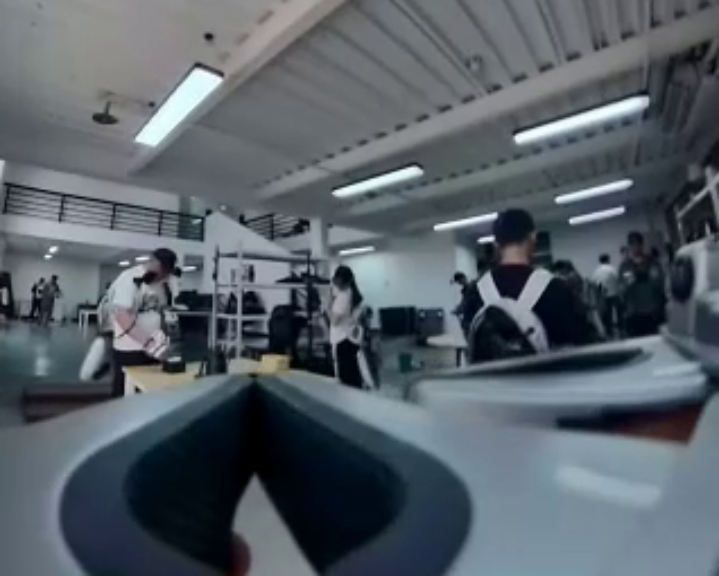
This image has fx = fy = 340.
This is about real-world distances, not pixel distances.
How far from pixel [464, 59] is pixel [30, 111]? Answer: Close to 3.60 metres.
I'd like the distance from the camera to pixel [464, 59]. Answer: Maybe 2.20 metres.
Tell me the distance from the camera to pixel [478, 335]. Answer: Close to 1.37 metres.
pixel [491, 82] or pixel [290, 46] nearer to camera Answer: Pretty sure it's pixel [290, 46].
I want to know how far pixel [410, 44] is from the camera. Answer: 1.96 metres or so.
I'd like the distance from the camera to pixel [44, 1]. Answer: I'd estimate 0.85 metres.
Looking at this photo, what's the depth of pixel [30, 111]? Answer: 1.70 metres.
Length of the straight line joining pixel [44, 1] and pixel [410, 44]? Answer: I'd say 2.30 metres.
